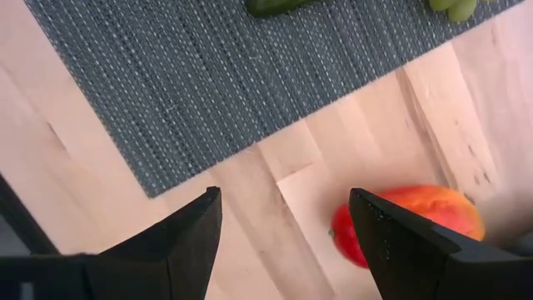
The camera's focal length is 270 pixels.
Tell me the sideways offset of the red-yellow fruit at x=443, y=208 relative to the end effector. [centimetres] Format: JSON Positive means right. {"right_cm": 12.3}
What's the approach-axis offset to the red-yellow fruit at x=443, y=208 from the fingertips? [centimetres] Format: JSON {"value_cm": 7.5}
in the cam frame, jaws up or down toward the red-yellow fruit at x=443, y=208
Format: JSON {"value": "down"}
